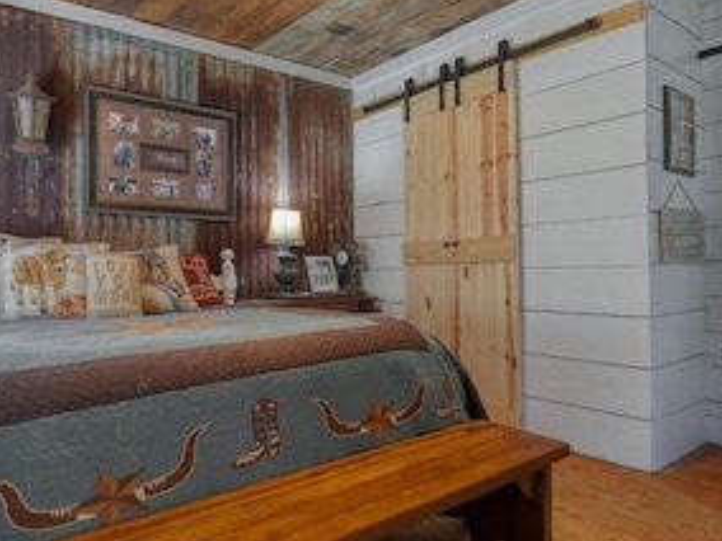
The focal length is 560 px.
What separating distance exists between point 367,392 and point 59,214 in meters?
2.31

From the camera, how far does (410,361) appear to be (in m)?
1.82

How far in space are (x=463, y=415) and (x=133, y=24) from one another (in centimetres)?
292

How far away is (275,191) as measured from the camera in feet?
12.9

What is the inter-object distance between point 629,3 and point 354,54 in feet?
6.07

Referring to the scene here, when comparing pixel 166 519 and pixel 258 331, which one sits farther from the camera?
pixel 258 331

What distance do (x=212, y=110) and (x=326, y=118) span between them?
35.2 inches

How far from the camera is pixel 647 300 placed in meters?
2.42

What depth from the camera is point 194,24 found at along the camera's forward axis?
3.40 metres

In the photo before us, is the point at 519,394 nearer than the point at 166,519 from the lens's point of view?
No

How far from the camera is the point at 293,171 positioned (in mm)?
4017

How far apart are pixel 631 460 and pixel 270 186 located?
2744 millimetres

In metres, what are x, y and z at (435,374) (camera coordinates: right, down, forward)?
(0.27, 0.35, 1.87)

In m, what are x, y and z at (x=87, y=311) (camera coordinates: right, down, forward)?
(-1.11, 0.17, 2.47)

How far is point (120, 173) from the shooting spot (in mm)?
3315

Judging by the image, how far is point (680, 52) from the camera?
104 inches

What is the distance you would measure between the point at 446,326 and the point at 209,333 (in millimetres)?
2061

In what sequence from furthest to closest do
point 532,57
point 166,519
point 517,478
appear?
point 532,57
point 517,478
point 166,519

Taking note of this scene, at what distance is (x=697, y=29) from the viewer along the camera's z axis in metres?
2.75

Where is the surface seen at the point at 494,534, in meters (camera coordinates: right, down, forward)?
(0.43, 0.84, 1.74)

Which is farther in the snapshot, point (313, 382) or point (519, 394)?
point (519, 394)

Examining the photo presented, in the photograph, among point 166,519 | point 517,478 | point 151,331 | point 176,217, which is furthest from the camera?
point 176,217

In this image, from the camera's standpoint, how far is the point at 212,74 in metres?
3.68
